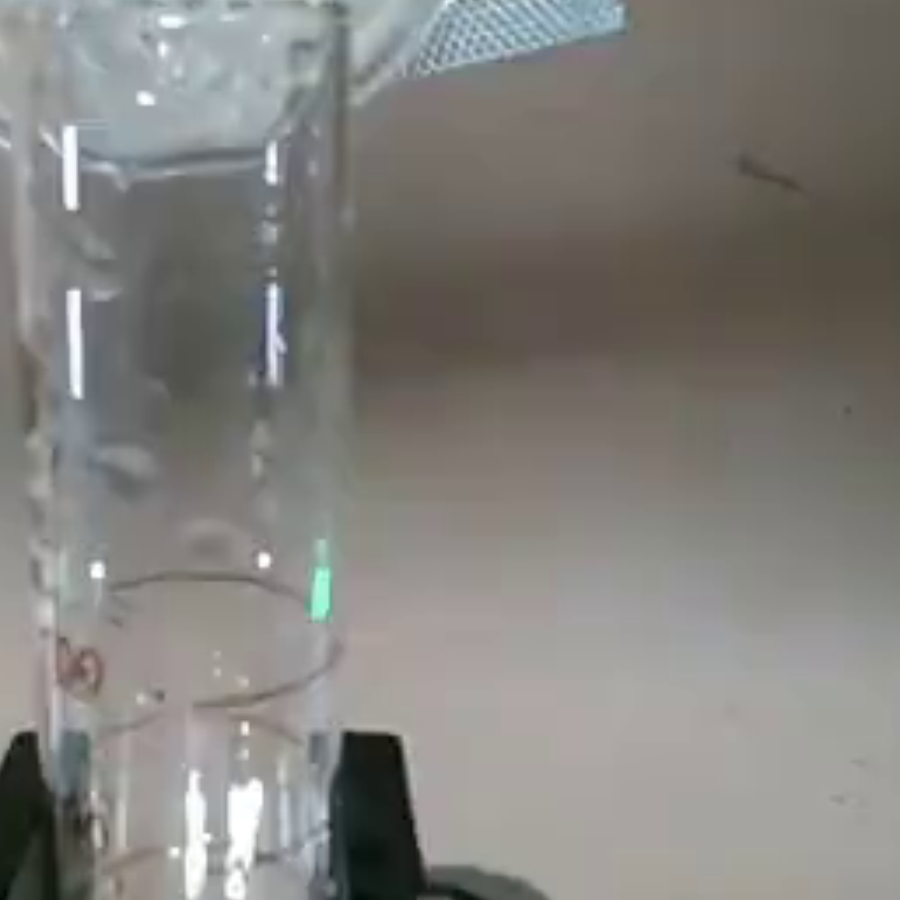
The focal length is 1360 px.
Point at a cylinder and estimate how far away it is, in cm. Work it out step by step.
Pixel: (180, 166)
Edges: (38, 596), (335, 590)
Span in pixels = √((335 - 38)² + (596 - 590)²) = 297 px
Actual span ≈ 2.7 cm
Depth = focal length × actual span / span in pixels = 1360 × 2.7 / 297 = 12.4 cm
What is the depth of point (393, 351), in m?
0.45
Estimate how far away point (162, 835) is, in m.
0.12
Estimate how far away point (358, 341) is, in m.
0.45
